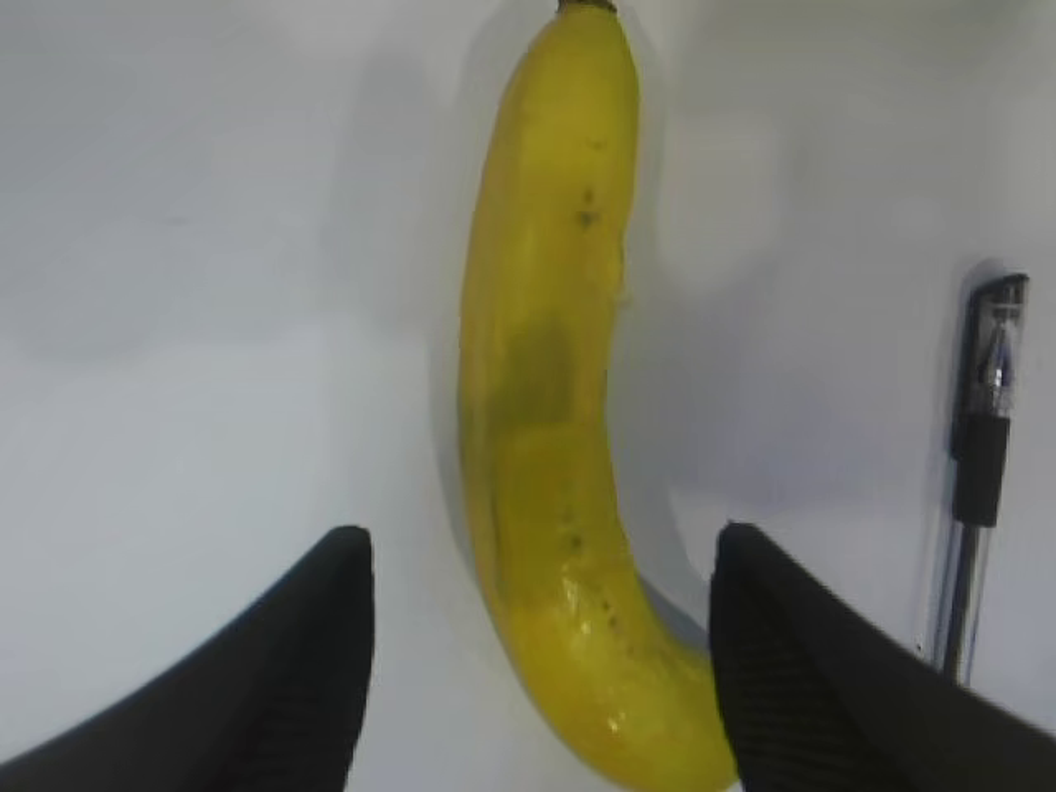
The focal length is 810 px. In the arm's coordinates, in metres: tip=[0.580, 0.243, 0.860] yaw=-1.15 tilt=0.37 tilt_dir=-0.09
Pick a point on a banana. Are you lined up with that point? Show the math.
Banana: at (624, 693)
Where the gripper would land: (497, 512)
Error right in the picture ≈ 0.028 m
Error up in the picture ≈ -0.039 m
Picture right, in the arm's axes = (cos(yaw), sin(yaw)) = (cos(-1.15), sin(-1.15)) = (0.408, -0.913)
Picture up, in the arm's axes = (-sin(yaw), cos(yaw)) = (0.913, 0.408)
Move = error right × picture right + error up × picture up = 0.028 × (0.408, -0.913) + (-0.039) × (0.913, 0.408) = (-0.024, -0.041) m
Target = tip + move = (0.580, 0.243) + (-0.024, -0.041) = (0.556, 0.202) m
Length of the move = √((-0.024)² + (-0.041)²) = 0.048 m
Lined up (within 0.02 m)? 0.048 ≥ 0.02, so no
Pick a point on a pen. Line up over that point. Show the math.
Pen: at (987, 355)
Where the gripper would land: (497, 512)
Error right in the picture ≈ 0.136 m
Error up in the picture ≈ 0.032 m
Picture right, in the arm's axes = (cos(yaw), sin(yaw)) = (cos(-1.15), sin(-1.15)) = (0.408, -0.913)
Picture up, in the arm's axes = (-sin(yaw), cos(yaw)) = (0.913, 0.408)
Move = error right × picture right + error up × picture up = 0.136 × (0.408, -0.913) + 0.032 × (0.913, 0.408) = (0.085, -0.111) m
Target = tip + move = (0.580, 0.243) + (0.085, -0.111) = (0.665, 0.132) m
Length of the move = √(0.085² + (-0.111)²) = 0.140 m
Lined up already (within 0.02 m)? 0.140 ≥ 0.02, so no
